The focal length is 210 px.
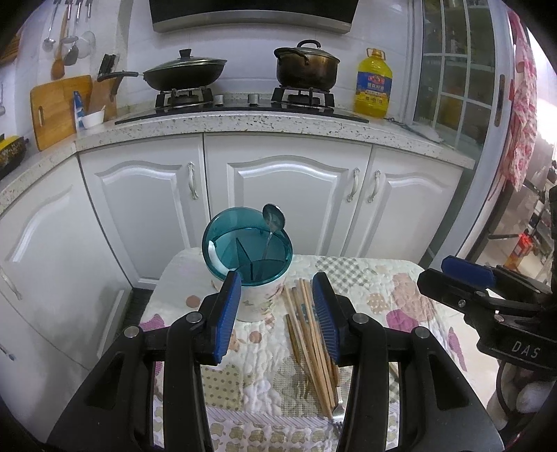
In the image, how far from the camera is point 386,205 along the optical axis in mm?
633

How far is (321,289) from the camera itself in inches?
4.01

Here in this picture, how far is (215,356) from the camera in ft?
0.214

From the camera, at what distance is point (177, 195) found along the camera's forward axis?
56.3cm

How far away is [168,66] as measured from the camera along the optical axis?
479 millimetres

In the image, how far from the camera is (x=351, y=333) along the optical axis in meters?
0.072

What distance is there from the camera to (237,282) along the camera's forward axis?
113 millimetres

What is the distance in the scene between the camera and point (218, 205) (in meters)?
0.598

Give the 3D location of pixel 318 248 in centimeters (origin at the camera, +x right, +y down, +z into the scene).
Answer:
(14.5, 7.1, 72.6)

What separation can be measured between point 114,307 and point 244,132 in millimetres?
831

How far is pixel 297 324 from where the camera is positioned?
1.030 ft

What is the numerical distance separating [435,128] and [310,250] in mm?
837

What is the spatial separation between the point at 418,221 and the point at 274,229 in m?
0.664

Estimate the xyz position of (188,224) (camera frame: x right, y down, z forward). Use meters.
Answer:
(-0.271, -0.010, 0.628)

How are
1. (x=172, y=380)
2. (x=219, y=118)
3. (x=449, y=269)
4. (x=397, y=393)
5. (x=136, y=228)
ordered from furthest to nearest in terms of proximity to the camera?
1. (x=136, y=228)
2. (x=219, y=118)
3. (x=397, y=393)
4. (x=449, y=269)
5. (x=172, y=380)

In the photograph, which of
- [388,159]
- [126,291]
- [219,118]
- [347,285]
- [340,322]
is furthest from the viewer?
[126,291]

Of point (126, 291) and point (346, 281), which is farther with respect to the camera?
point (126, 291)

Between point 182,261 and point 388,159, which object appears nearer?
point 182,261

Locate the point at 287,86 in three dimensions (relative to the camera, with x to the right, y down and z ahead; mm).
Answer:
(41, -488, 627)

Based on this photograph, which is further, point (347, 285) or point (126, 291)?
point (126, 291)

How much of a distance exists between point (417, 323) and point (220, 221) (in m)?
0.397

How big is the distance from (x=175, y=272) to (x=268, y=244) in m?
0.210

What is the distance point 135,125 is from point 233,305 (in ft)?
1.757
